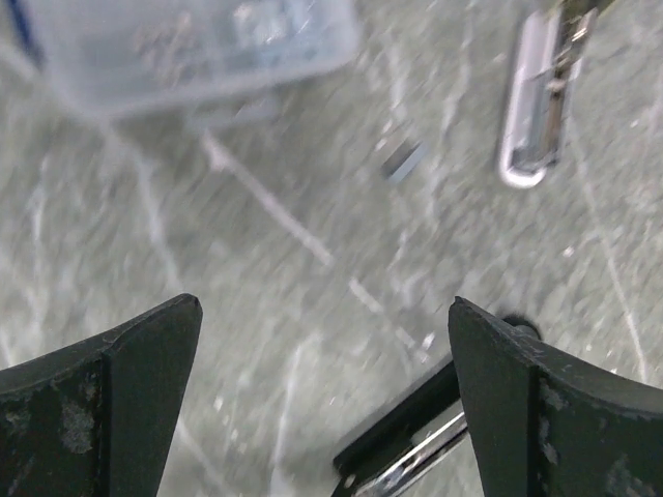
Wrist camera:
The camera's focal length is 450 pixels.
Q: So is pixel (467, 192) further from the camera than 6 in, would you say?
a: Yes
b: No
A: a
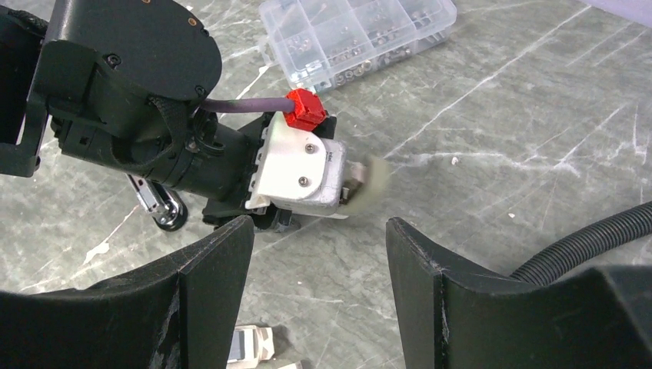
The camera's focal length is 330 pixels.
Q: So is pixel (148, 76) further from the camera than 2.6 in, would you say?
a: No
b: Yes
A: b
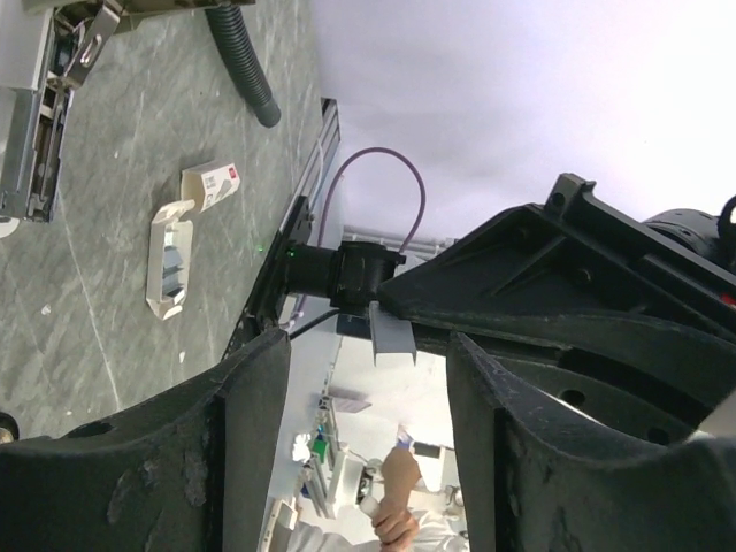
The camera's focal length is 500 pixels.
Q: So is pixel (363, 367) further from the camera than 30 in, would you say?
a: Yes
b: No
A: a
